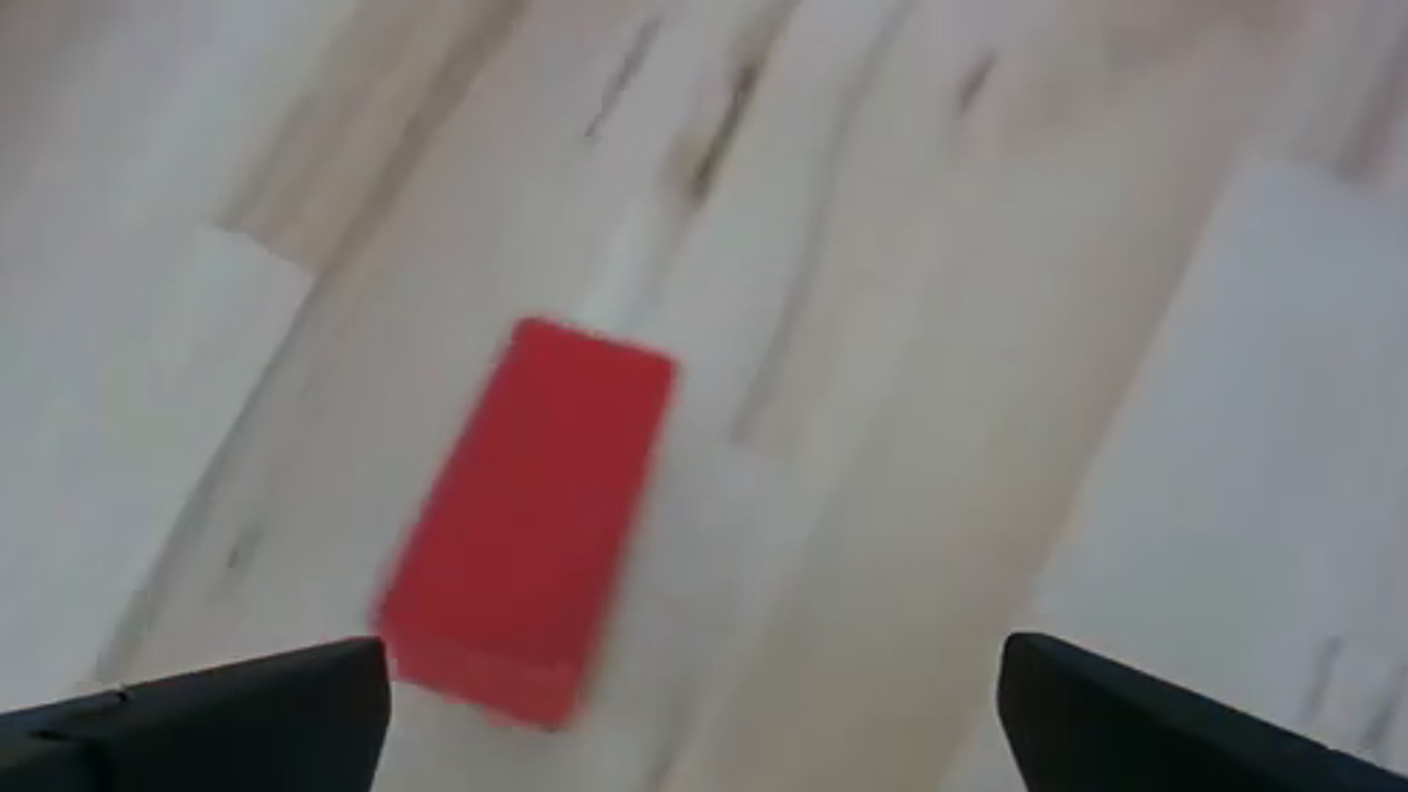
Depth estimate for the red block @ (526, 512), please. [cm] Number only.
13.4
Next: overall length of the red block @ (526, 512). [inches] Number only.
2.4
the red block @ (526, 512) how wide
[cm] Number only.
2.9
